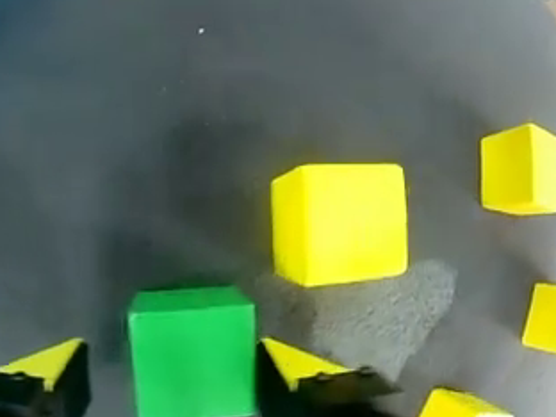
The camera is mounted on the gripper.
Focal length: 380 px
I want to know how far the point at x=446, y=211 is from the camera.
Roughly 5.1 inches.
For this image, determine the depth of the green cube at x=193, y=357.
Roughly 3.1 inches.
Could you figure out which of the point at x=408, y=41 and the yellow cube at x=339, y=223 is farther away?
The point at x=408, y=41.
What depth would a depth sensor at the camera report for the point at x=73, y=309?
Roughly 3.7 inches.
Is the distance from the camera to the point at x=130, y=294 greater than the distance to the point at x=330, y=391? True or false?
True.
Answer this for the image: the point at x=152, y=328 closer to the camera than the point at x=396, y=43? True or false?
True.
